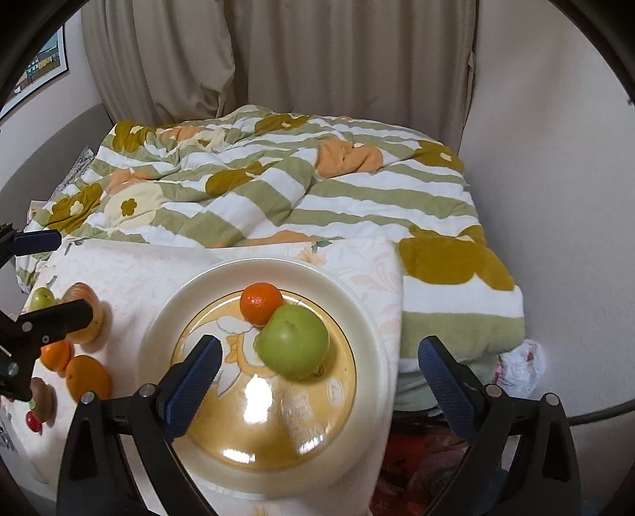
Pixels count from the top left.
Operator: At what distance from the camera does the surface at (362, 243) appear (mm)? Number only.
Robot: 257
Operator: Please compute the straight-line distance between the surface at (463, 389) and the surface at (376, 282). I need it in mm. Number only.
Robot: 164
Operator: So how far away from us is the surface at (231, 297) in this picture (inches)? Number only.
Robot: 8.7
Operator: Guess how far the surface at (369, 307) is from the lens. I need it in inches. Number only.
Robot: 8.4
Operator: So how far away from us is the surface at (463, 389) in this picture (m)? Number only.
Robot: 0.066
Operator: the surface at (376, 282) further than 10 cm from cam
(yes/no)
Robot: Yes.
